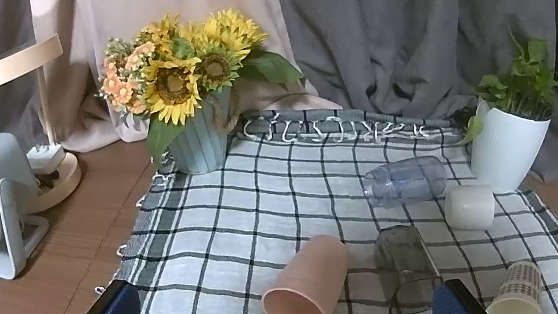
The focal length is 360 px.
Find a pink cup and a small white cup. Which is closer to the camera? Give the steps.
Pink cup: pixel (307, 292), depth ~ 33.5 cm
Small white cup: pixel (470, 206), depth ~ 46.2 cm
Comparison: 33.5 < 46.2
Answer: pink cup
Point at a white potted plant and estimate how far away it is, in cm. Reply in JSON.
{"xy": [510, 147], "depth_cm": 50.8}
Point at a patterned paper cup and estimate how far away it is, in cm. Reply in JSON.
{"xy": [519, 297], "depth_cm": 30.8}
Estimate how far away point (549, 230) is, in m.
0.473
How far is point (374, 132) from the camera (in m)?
0.705
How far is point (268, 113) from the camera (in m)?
0.719
